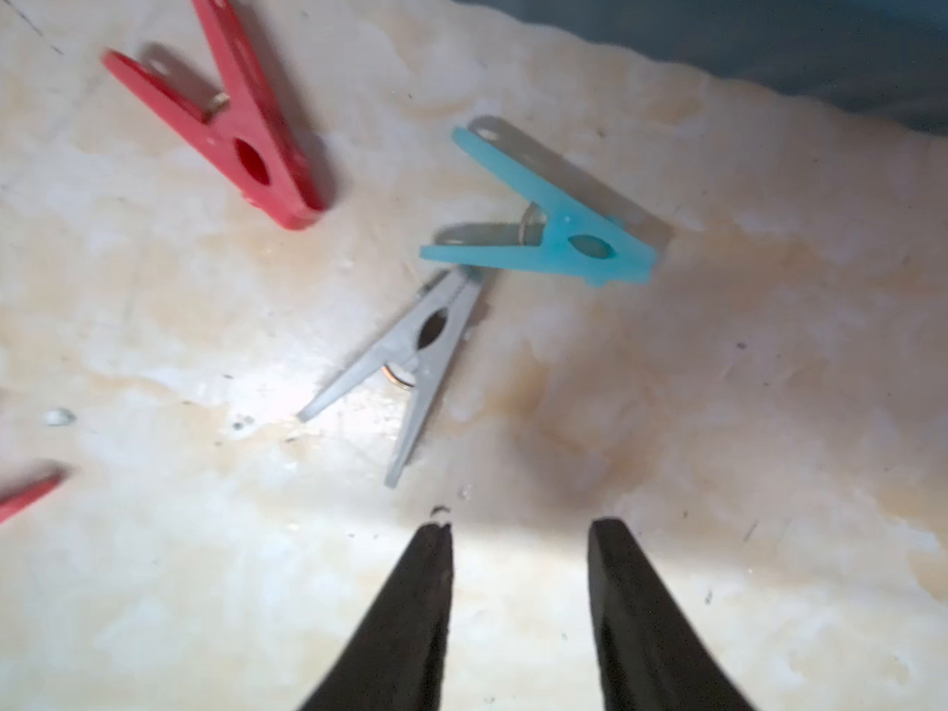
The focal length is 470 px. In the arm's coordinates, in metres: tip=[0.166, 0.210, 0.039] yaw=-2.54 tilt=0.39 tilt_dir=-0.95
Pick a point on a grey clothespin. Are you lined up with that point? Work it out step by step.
Grey clothespin: pixel (421, 340)
Where the gripper would land: (518, 482)
Offset right in the picture ≈ -0.026 m
Offset up in the picture ≈ 0.037 m
Picture right, in the arm's axes = (cos(yaw), sin(yaw)) = (cos(-2.54), sin(-2.54)) = (-0.824, -0.566)
Picture up, in the arm's axes = (-sin(yaw), cos(yaw)) = (0.566, -0.824)
Move = offset right · picture right + offset up · picture up = -0.026 · (-0.824, -0.566) + 0.037 · (0.566, -0.824) = (0.042, -0.016) m
New position = tip + move = (0.166, 0.210) + (0.042, -0.016) = (0.208, 0.194) m
Length of the move = √(0.042² + (-0.016)²) = 0.045 m
Lined up (within 0.02 m)? 0.045 ≥ 0.02, so no
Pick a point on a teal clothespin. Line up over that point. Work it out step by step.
Teal clothespin: pixel (586, 248)
Where the gripper would land: (518, 482)
Offset right in the picture ≈ 0.017 m
Offset up in the picture ≈ 0.060 m
Picture right, in the arm's axes = (cos(yaw), sin(yaw)) = (cos(-2.54), sin(-2.54)) = (-0.824, -0.566)
Picture up, in the arm's axes = (-sin(yaw), cos(yaw)) = (0.566, -0.824)
Move = offset right · picture right + offset up · picture up = 0.017 · (-0.824, -0.566) + 0.060 · (0.566, -0.824) = (0.020, -0.059) m
New position = tip + move = (0.166, 0.210) + (0.020, -0.059) = (0.186, 0.151) m
Length of the move = √(0.020² + (-0.059)²) = 0.062 m
Lined up before moving (within 0.02 m)? 0.062 ≥ 0.02, so no
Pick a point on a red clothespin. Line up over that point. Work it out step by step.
Red clothespin: pixel (236, 130)
Where the gripper would land: (518, 482)
Offset right in the picture ≈ -0.065 m
Offset up in the picture ≈ 0.084 m
Picture right, in the arm's axes = (cos(yaw), sin(yaw)) = (cos(-2.54), sin(-2.54)) = (-0.824, -0.566)
Picture up, in the arm's axes = (-sin(yaw), cos(yaw)) = (0.566, -0.824)
Move = offset right · picture right + offset up · picture up = -0.065 · (-0.824, -0.566) + 0.084 · (0.566, -0.824) = (0.101, -0.032) m
New position = tip + move = (0.166, 0.210) + (0.101, -0.032) = (0.267, 0.178) m
Length of the move = √(0.101² + (-0.032)²) = 0.106 m
Lined up before moving (within 0.02 m)? 0.106 ≥ 0.02, so no
